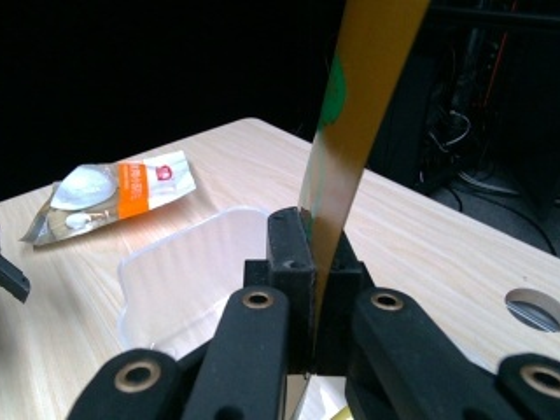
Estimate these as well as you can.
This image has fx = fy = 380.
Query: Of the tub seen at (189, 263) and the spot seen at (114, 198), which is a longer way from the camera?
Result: I'd go with the spot seen at (114, 198).
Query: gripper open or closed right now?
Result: Closed on a flat yellowish item
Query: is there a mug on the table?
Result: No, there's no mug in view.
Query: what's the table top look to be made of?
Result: Light wood or wood laminate
